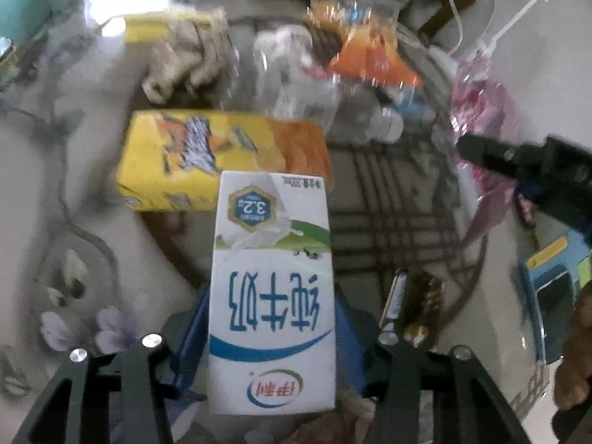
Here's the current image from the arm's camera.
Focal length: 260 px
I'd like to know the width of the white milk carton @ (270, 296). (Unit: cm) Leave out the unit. 5.1
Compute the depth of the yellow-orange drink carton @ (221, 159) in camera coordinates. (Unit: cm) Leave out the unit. 14.8
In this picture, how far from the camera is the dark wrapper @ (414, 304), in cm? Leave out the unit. 17.2
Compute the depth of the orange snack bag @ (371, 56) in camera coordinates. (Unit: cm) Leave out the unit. 23.6
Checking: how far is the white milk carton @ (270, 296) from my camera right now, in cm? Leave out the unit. 10.1
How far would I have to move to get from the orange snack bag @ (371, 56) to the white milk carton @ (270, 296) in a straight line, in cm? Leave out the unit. 27.7
